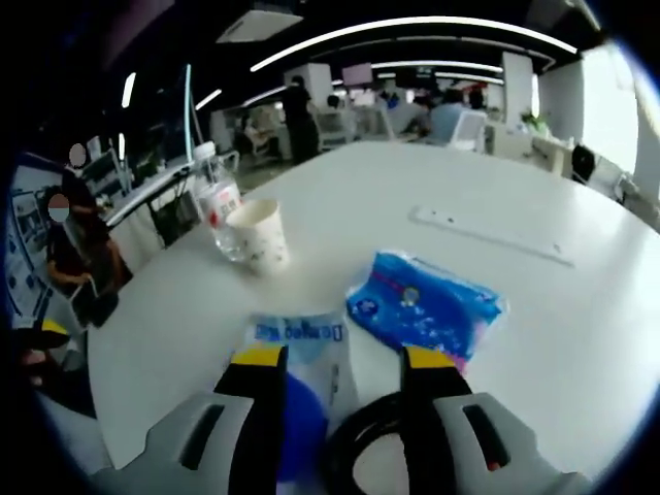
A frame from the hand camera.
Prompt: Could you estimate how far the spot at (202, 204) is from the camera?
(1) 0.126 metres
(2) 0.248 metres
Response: (2) 0.248 metres

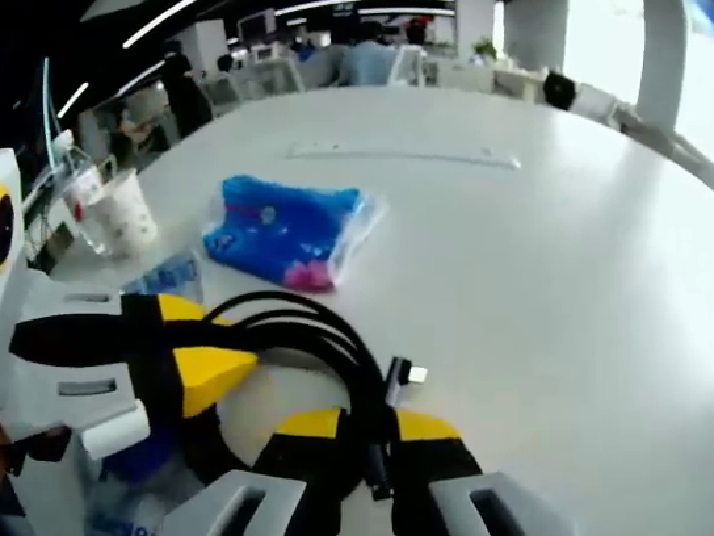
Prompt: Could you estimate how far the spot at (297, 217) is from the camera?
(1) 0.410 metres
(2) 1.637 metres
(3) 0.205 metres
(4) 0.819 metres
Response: (3) 0.205 metres

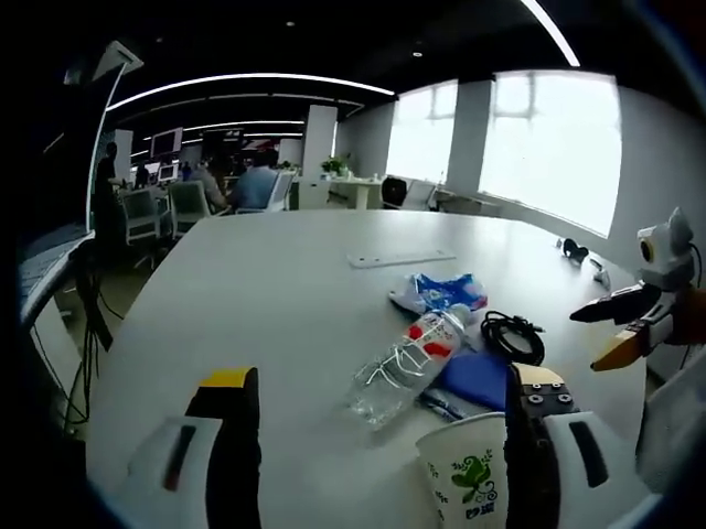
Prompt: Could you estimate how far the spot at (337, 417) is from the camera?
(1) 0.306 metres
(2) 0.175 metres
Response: (2) 0.175 metres

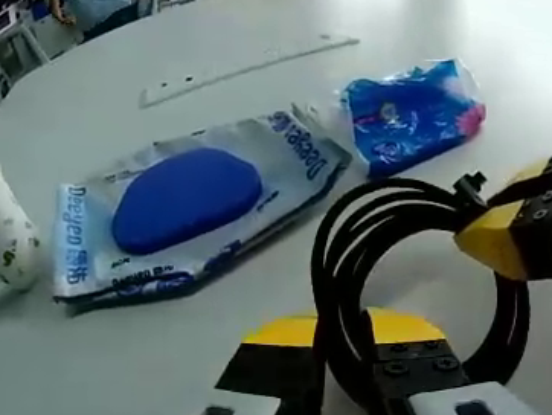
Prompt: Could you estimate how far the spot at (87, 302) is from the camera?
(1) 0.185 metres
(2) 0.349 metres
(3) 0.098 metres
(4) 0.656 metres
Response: (1) 0.185 metres

